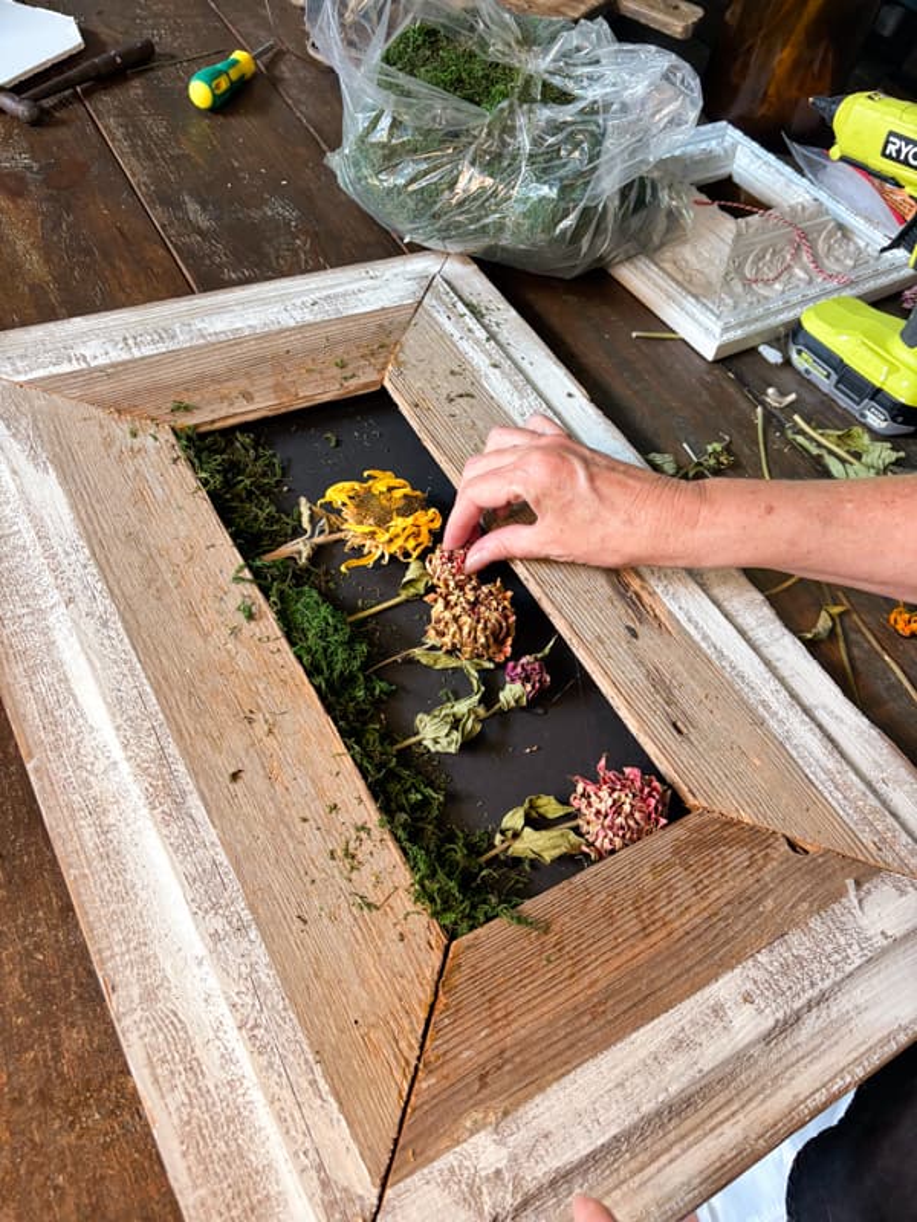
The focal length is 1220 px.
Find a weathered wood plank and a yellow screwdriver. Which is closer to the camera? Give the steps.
Weathered wood plank: at (604, 969), depth: about 67.1 cm
Yellow screwdriver: at (225, 78), depth: about 114.6 cm
Comparison: 67.1 < 114.6
Answer: weathered wood plank
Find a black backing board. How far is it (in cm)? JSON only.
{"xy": [503, 735], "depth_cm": 77.1}
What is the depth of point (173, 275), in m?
0.985
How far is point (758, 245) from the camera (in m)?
1.087
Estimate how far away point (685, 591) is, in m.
0.829
